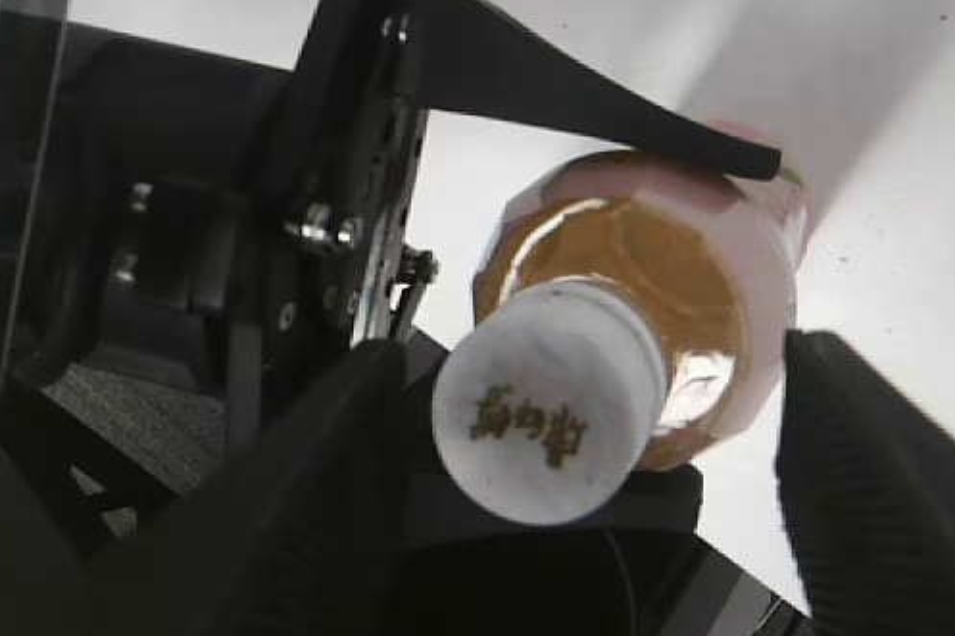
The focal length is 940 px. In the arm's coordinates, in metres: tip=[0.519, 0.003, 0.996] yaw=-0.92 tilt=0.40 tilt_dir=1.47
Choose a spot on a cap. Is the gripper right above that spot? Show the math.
Cap: pixel (548, 398)
Where the gripper would land: (597, 403)
Gap right in the image: about -0.006 m
Gap up in the image: about 0.000 m
Image right, in the arm's axes = (cos(yaw), sin(yaw)) = (cos(-0.92), sin(-0.92)) = (0.606, -0.796)
Image up, in the arm's axes = (-sin(yaw), cos(yaw)) = (0.796, 0.606)
Move = gap right * image right + gap up * image up = -0.006 * (0.606, -0.796) + 0.000 * (0.796, 0.606) = (-0.004, 0.005) m
New position = tip + move = (0.519, 0.003) + (-0.004, 0.005) = (0.515, 0.008) m
Length of the move = sqrt((-0.004)^2 + 0.005^2) = 0.006 m
Lined up (within 0.02 m)? 0.006 < 0.02, so yes
